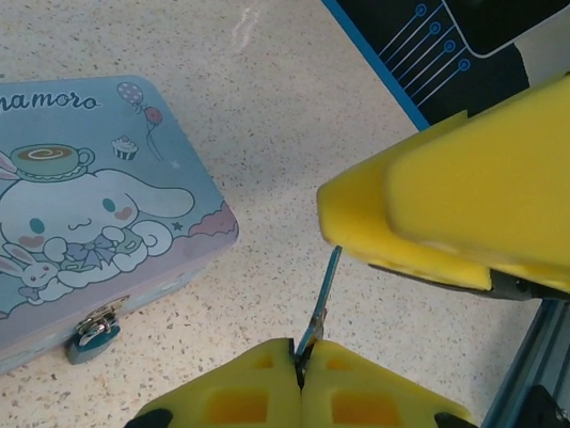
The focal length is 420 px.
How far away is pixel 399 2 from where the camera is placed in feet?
2.140

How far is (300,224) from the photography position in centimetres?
39.2

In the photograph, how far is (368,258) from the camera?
0.116m

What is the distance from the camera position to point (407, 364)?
37.5 cm

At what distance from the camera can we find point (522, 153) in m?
0.066

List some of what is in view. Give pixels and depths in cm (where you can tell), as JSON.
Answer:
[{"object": "padlock", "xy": [92, 335], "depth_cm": 21.6}, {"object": "key", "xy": [320, 291]}]

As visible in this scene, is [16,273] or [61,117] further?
[61,117]

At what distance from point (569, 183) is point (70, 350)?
0.801 feet

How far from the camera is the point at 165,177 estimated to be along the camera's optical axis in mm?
244

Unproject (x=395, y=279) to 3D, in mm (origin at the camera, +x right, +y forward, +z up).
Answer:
(114, 425, -67)

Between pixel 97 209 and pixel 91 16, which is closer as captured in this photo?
pixel 97 209

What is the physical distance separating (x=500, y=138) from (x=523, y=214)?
13 mm

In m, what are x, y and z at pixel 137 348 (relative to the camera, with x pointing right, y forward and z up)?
(-0.092, 0.261, -0.084)

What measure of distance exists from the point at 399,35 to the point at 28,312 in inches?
26.06

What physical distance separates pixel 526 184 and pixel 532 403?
474 millimetres

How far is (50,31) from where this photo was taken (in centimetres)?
34.8

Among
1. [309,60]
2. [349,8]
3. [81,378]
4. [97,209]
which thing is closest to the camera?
[97,209]

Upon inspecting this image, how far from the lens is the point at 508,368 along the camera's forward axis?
17.78 inches
